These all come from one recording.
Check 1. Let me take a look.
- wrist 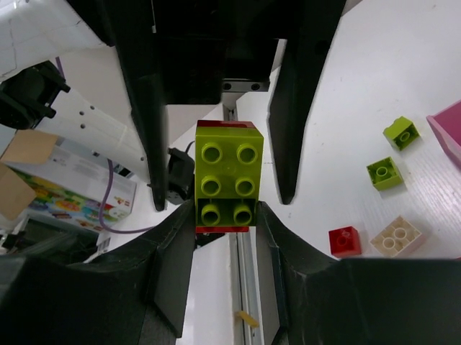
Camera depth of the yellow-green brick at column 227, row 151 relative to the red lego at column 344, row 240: closer.
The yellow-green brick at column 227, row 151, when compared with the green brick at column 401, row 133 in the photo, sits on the left.
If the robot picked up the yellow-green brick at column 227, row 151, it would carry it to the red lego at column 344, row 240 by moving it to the right in the frame.
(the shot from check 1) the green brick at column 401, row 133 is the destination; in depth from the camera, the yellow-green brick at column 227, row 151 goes farther
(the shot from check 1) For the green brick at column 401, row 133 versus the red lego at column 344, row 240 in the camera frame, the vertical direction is up.
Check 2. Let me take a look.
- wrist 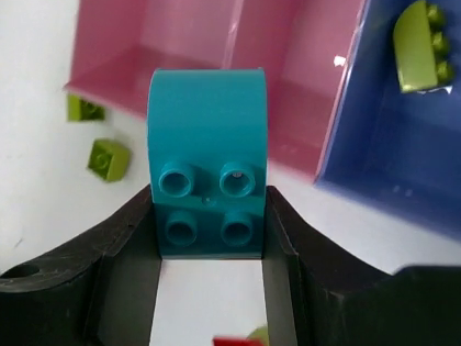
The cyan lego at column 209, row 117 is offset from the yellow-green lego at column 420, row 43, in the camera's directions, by 0.110 meters left, 0.046 meters down and 0.120 meters back.
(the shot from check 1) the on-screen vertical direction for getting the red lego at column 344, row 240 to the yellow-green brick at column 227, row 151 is up
